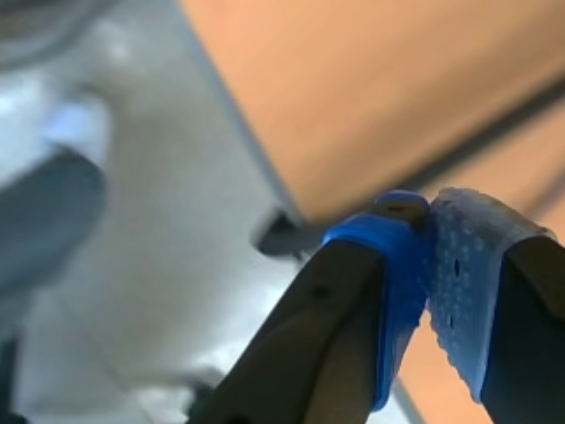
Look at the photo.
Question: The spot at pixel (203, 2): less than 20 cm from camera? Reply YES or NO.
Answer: NO

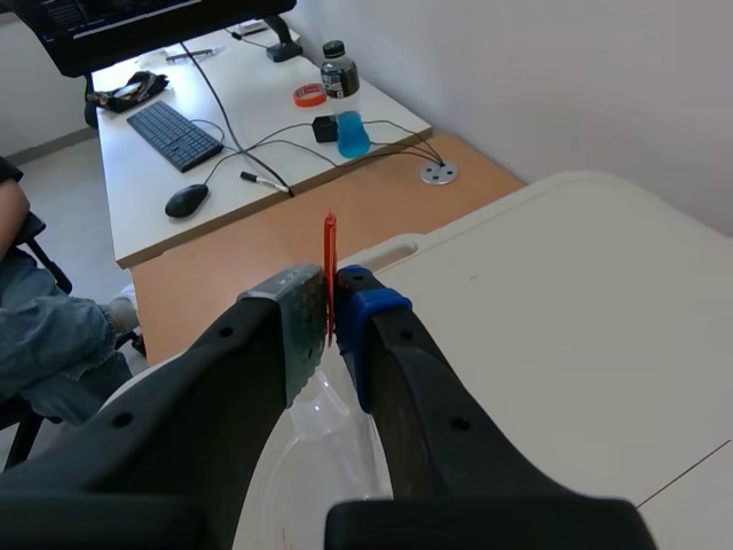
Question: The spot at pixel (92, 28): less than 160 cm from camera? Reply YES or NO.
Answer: YES

